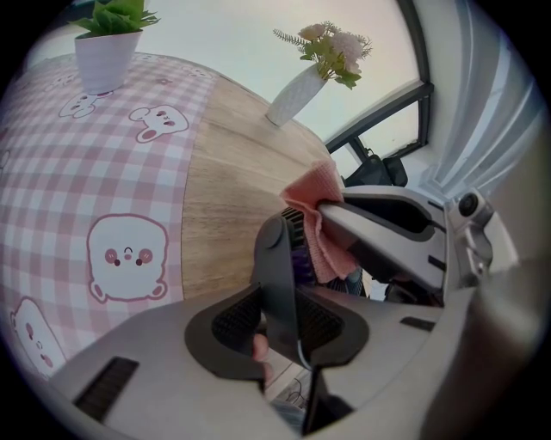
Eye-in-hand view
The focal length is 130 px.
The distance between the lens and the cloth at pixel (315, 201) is 0.104 m.
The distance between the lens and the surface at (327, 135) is 0.994 m.
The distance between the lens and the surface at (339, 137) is 0.962 m.
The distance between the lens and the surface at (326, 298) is 0.067 m.
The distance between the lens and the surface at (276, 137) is 0.302 m.
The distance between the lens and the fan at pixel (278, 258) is 0.107 m.
